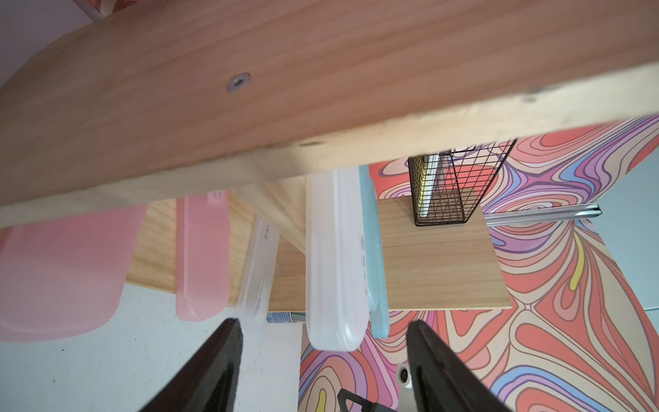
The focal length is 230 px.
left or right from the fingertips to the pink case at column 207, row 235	left
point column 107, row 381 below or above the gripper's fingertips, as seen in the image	below
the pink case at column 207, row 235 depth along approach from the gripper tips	192 mm
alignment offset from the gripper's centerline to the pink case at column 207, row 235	left: 164 mm, down: 86 mm
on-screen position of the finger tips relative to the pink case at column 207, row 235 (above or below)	below
